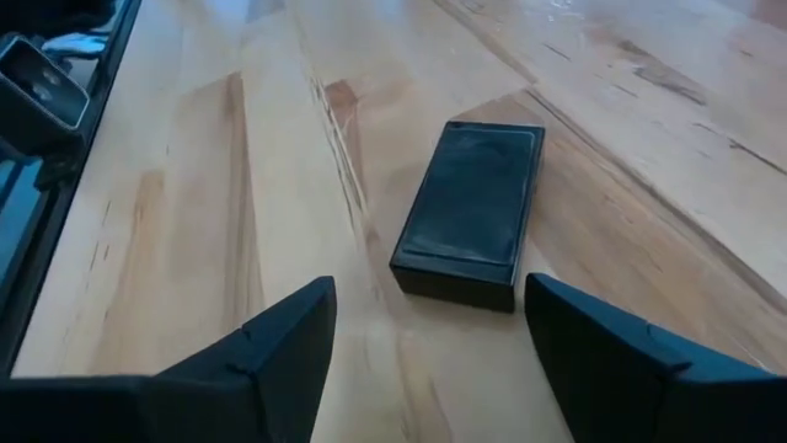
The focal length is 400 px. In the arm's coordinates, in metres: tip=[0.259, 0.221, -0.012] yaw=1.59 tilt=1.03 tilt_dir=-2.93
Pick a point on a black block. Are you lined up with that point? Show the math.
Black block: at (455, 260)
Going straight down, the gripper lands at: (441, 289)
Gap right in the picture ≈ 0.005 m
Gap up in the picture ≈ 0.003 m
Picture right, in the arm's axes = (cos(yaw), sin(yaw)) = (cos(1.59), sin(1.59)) = (-0.019, 1.000)
Picture up, in the arm's axes = (-sin(yaw), cos(yaw)) = (-1.000, -0.019)
Move = gap right · picture right + gap up · picture up = 0.005 · (-0.019, 1.000) + 0.003 · (-1.000, -0.019) = (-0.003, 0.005) m
Goal = tip + move = (0.259, 0.221) + (-0.003, 0.005) = (0.256, 0.226) m
Distance to move = √((-0.003)² + 0.005²) = 0.006 m
Lined up (within 0.02 m)? 0.006 < 0.02, so yes
